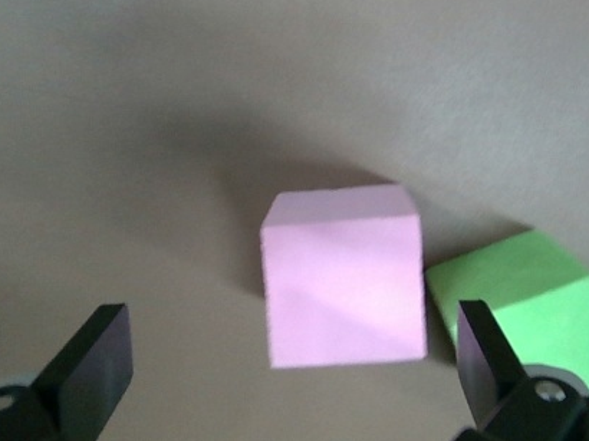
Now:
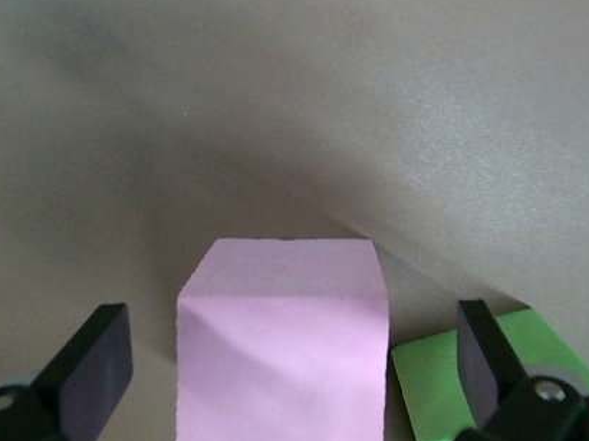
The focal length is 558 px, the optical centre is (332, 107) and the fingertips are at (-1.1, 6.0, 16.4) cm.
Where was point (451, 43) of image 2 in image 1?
[452, 21]
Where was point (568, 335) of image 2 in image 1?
[567, 248]
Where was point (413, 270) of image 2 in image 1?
[437, 206]
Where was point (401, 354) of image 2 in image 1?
[433, 272]
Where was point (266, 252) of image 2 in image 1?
[319, 200]
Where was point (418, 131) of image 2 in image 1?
[431, 94]
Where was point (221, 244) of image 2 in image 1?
[283, 197]
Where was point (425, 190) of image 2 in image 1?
[441, 140]
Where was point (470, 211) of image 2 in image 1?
[479, 155]
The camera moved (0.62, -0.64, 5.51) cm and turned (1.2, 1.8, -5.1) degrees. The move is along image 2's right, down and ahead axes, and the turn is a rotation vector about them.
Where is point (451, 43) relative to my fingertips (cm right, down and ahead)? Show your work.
Match in image 1: (452, 21)
Lens distortion: small
Corrected for the turn = (452, 21) rotated by (-1.2, -1.8, 5.1) degrees = (440, 44)
Disparity in x = 440 - 451 = -11 px
Pixels from centre = 440 - 332 = 108 px
Depth = (focal length * move right - pixels from centre * move ahead) / disparity = (558 * 0.62 - 108 * 5.51) / (-11) = (345.96 - 595.08) / (-11) = -249.12 / (-11) = 22.6 cm
Right of the camera = (x - centre x) * depth / focal length = (451 - 332) * 22.6 / 558 = 4.8 cm
Down from the camera = (y - centre y) * depth / focal length = (43 - 107) * 22.6 / 558 = -2.6 cm
Offset = (right, down, depth) - fingertips = (4.8, -2.6, 22.6) - (-1.1, 6.0, 16.4) = (5.9, -8.6, 6.2) cm
Would the fingertips close on that exact spot? no
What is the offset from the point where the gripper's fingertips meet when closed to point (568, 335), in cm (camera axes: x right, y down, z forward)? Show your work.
Match in image 1: (567, 248)
Lens distortion: small
Corrected for the turn = (567, 248) rotated by (-1.2, -1.8, 5.1) degrees = (534, 278)
Disparity in y = 278 - 335 = -57 px
Pixels from centre = 278 - 107 = 171 px
Depth = (focal length * move down - pixels from centre * move ahead) / disparity = (558 * (-0.64) - 171 * 5.51) / (-57) = (-357.12 - 942.21) / (-57) = -1299.33 / (-57) = 22.8 cm
Right of the camera = (x - centre x) * depth / focal length = (568 - 332) * 22.8 / 558 = 9.6 cm
Down from the camera = (y - centre y) * depth / focal length = (335 - 107) * 22.8 / 558 = 9.3 cm
Offset = (right, down, depth) - fingertips = (9.6, 9.3, 22.8) - (-1.1, 6.0, 16.4) = (10.7, 3.3, 6.4) cm
Would the fingertips close on that exact spot? no
